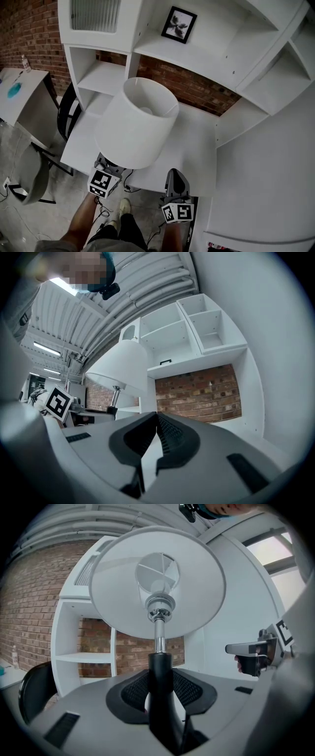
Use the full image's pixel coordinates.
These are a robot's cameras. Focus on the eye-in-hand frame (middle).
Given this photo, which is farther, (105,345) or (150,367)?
(105,345)

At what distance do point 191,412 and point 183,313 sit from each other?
803 millimetres

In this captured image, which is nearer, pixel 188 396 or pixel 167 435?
pixel 167 435

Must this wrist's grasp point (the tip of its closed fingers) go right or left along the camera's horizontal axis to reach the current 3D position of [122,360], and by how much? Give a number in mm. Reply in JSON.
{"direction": "left", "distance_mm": 79}

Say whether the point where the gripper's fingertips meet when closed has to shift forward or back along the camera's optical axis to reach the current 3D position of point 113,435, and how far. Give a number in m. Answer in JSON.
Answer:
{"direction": "back", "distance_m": 0.059}

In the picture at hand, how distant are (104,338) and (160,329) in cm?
173.9

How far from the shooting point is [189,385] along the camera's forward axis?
0.628m

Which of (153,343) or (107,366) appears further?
(153,343)

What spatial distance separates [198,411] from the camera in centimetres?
54.9

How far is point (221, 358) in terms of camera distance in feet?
1.197

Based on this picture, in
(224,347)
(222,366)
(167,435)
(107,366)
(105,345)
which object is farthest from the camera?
(105,345)

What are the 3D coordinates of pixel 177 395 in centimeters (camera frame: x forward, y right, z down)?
(65.5, 18.1, 16.9)

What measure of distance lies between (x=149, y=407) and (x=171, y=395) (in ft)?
0.810

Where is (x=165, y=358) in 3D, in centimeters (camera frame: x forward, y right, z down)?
(71.0, 7.3, -18.5)

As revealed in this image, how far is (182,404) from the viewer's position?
0.620m

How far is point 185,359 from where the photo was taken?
388mm

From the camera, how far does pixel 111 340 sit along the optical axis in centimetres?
159.2

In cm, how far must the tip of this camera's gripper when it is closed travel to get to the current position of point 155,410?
54.5

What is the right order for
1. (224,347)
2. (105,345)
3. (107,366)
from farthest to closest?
(105,345), (224,347), (107,366)

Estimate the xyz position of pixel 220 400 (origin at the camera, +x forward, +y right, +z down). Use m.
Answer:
(0.489, 0.512, 0.188)

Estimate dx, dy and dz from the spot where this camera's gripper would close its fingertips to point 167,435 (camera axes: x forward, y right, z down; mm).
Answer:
(-30, 19, 18)

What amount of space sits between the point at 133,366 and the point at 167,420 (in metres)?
0.152

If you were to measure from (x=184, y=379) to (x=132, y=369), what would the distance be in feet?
1.861

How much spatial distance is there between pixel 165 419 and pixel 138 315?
5.606ft

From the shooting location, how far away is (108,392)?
3.731ft

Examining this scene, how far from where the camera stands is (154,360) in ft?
2.489

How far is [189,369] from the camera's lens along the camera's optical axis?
520 millimetres
